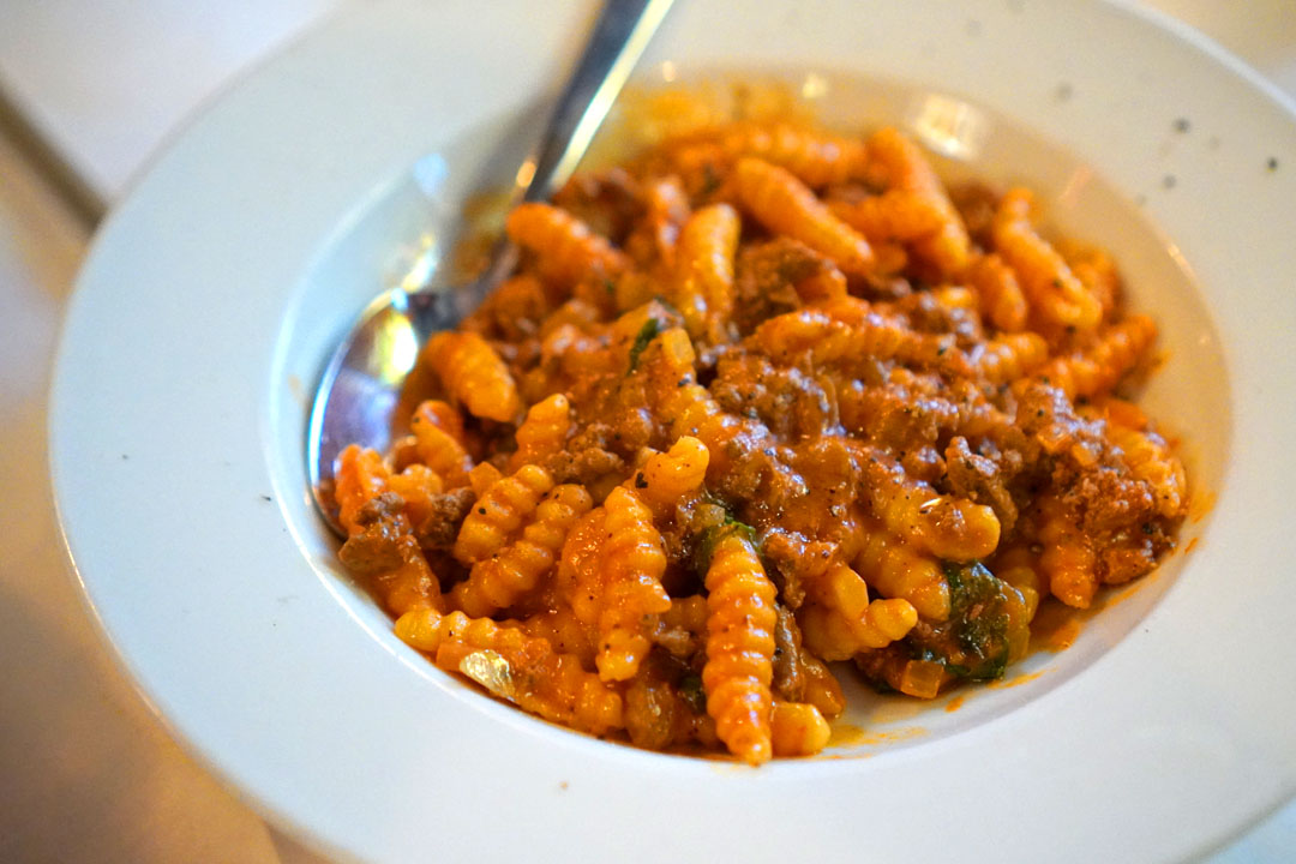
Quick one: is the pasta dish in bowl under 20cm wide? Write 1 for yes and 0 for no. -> 1
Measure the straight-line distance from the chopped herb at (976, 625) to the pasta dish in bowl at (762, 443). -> about 4.7cm
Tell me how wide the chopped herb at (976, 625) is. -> about 1.3cm
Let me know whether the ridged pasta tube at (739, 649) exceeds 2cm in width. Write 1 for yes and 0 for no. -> 0
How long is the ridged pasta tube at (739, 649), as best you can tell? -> about 3.5cm
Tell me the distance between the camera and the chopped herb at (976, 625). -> about 22.4cm
